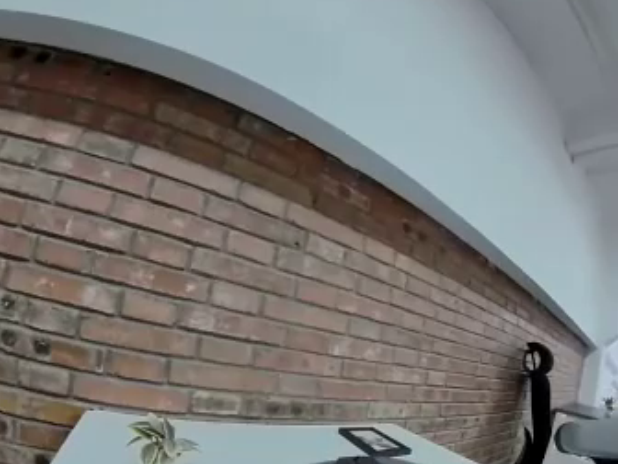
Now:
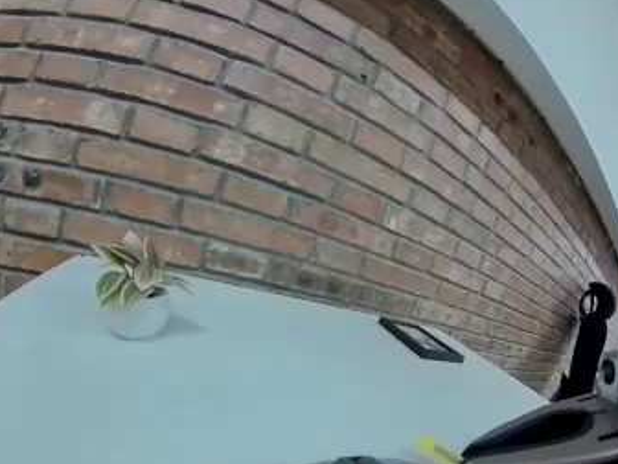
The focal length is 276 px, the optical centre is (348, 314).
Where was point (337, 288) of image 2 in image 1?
[300, 409]
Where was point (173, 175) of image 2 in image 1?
[160, 344]
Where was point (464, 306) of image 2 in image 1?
[412, 398]
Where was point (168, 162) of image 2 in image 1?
[155, 334]
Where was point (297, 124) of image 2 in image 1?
[251, 292]
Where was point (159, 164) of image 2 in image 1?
[148, 336]
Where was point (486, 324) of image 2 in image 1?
[437, 408]
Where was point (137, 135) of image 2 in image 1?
[127, 313]
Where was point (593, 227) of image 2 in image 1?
[516, 296]
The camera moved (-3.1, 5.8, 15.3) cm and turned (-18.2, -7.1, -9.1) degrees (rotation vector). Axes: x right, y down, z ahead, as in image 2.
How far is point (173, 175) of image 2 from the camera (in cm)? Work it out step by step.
Same point in image 1: (160, 344)
Lens distortion: too large to triangulate
Estimated depth ~ 36.0 cm
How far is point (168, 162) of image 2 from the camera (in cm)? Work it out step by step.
Same point in image 1: (155, 334)
Lens distortion: too large to triangulate
Estimated depth ~ 34.9 cm
